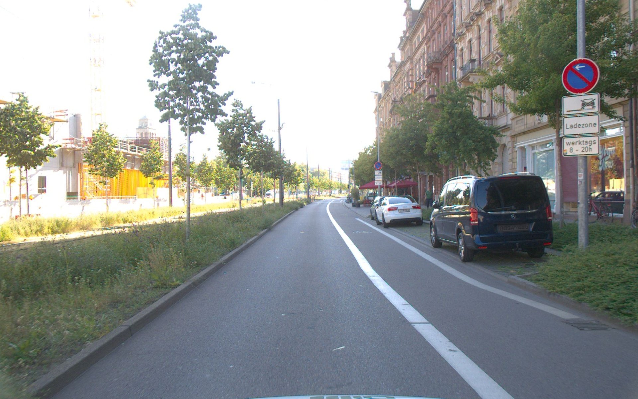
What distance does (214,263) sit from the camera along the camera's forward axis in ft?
34.3

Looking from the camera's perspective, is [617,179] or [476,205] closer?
[476,205]

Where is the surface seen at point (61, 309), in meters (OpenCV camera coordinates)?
(-3.15, 1.30, 6.45)

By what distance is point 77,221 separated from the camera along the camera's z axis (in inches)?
1061

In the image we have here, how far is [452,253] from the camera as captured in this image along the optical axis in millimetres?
13459

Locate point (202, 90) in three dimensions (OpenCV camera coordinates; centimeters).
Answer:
(-328, -271, 1444)

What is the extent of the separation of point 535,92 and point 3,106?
53.9 metres

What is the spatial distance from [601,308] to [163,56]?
1146cm

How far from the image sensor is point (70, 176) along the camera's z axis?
2516 inches

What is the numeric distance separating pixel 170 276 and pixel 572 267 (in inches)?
249

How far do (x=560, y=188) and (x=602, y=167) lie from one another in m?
3.47

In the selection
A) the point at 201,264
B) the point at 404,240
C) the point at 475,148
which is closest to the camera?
the point at 201,264

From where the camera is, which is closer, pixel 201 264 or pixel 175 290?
pixel 175 290

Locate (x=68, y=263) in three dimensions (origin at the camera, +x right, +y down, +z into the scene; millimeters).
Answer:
(-4053, 1023, 8513)

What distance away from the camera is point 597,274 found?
24.7 ft

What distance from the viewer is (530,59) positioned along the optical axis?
13744mm

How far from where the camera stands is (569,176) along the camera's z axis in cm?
2418

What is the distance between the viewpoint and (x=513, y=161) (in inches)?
1206

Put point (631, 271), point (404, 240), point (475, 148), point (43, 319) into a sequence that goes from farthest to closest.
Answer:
point (475, 148) → point (404, 240) → point (631, 271) → point (43, 319)

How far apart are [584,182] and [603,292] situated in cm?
1740

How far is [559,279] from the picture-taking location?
8.26 meters

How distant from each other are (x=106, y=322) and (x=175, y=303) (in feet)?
4.85

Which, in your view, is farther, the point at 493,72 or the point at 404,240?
the point at 404,240
